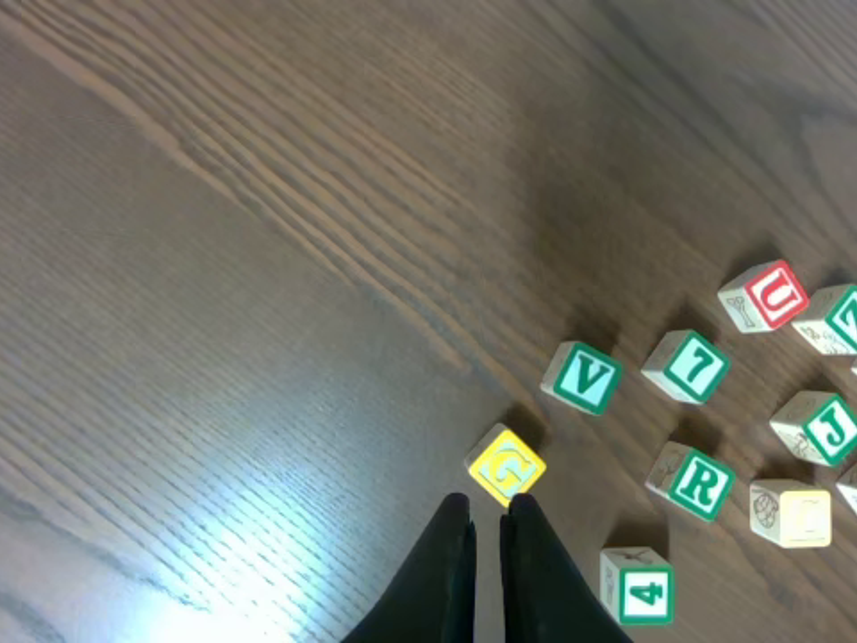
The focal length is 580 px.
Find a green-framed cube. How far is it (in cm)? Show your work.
Position in the image: (582, 374)
Opposite edges: (569, 404), (596, 350)
Apparent size = sqrt((596 - 569)**2 + (404 - 350)**2) = 60 px
Actual size ~ 3.2 cm
Depth = focal length * actual size / apparent size = 580 * 3.2 / 60 = 30.9 cm
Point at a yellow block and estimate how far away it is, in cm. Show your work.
Position in the image: (507, 467)
Opposite edges: (485, 448), (529, 488)
Apparent size = sqrt((529 - 485)**2 + (488 - 448)**2) = 59 px
Actual size ~ 3.0 cm
Depth = focal length * actual size / apparent size = 580 * 3.0 / 59 = 29.5 cm
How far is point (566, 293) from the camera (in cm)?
33.6
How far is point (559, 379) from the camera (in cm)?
30.1
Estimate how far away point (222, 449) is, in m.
0.31
